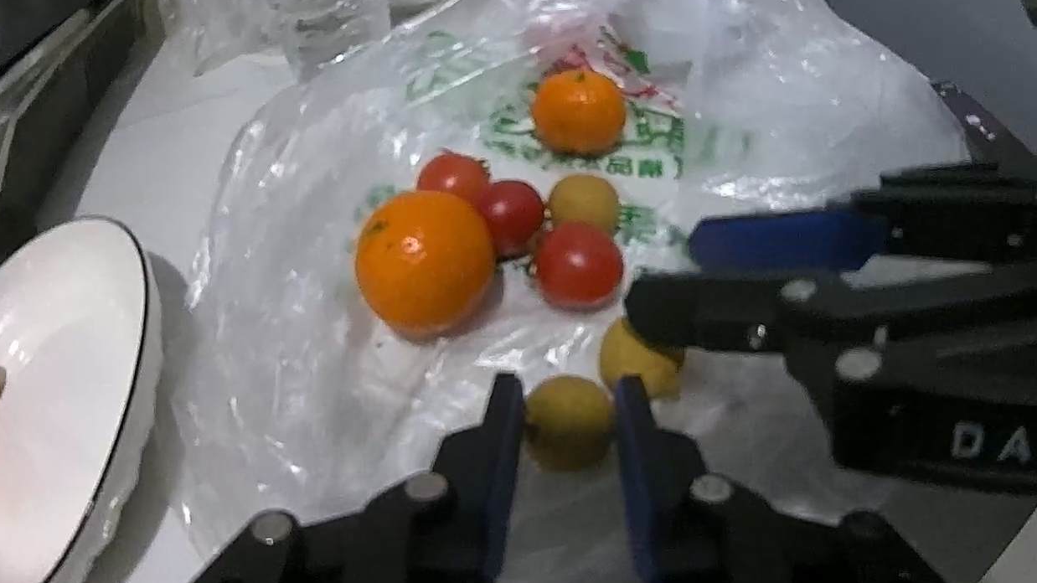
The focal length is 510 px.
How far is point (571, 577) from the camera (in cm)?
11.3
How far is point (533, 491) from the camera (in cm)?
12.8
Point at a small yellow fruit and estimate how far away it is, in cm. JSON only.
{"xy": [584, 197], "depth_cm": 17.5}
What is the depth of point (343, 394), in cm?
14.2
